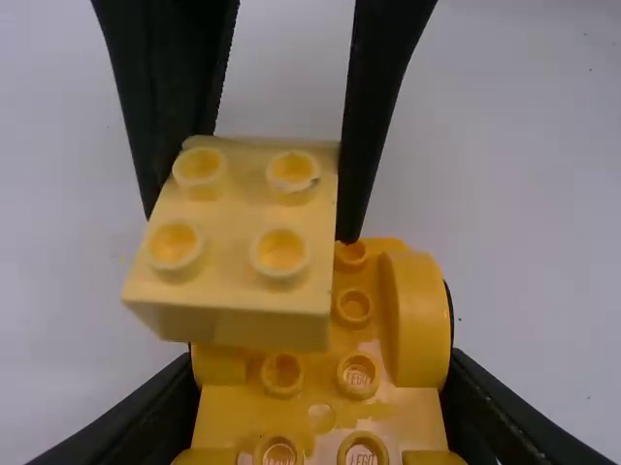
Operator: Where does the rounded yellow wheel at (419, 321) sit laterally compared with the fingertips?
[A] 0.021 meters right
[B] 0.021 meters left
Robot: [A] 0.021 meters right
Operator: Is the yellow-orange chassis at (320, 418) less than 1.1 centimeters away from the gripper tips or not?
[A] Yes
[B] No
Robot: [B] No
